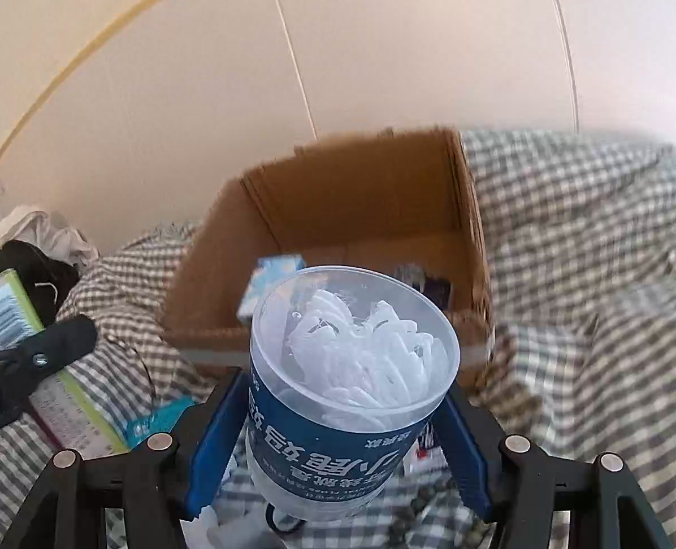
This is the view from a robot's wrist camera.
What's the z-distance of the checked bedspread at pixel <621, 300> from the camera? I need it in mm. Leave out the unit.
257

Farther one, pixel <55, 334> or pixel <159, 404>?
pixel <159, 404>

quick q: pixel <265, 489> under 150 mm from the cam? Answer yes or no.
Yes

